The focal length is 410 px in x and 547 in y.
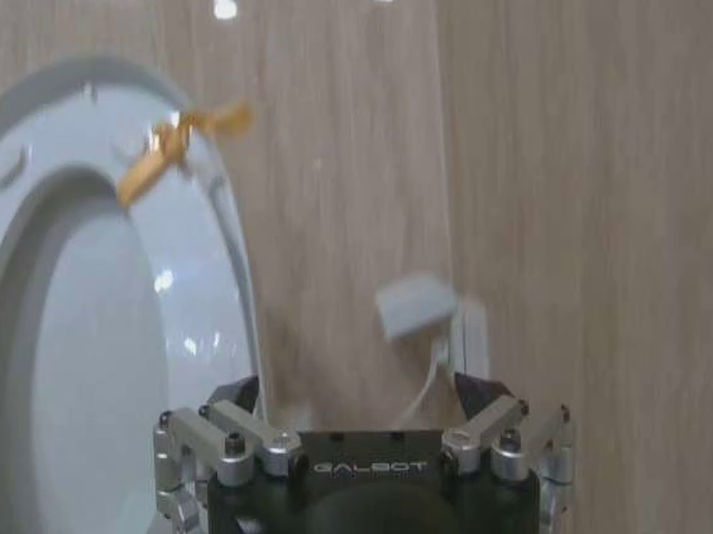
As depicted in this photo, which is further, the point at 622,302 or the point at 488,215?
the point at 488,215

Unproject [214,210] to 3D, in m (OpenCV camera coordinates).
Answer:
(-0.142, -0.043, 0.402)

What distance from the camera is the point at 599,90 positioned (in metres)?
0.308

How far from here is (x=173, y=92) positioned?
428 mm

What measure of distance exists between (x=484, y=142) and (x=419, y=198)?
0.622 ft

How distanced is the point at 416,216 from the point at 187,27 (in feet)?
1.491

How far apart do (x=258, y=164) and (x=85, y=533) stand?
1.497ft

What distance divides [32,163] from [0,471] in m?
0.240

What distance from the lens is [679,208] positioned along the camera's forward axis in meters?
0.249

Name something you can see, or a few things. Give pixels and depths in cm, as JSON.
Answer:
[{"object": "lid", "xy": [62, 332], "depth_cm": 42.8}]

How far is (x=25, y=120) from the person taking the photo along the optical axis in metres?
0.444

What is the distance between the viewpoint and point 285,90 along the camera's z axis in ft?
2.250

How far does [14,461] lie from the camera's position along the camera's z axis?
407 millimetres

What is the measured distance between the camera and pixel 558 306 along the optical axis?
1.277 feet

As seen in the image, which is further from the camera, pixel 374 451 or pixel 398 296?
pixel 398 296

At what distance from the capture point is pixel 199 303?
381mm

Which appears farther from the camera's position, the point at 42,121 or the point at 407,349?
the point at 407,349

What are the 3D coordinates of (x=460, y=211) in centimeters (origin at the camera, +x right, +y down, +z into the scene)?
(16.4, -6.6, 64.2)
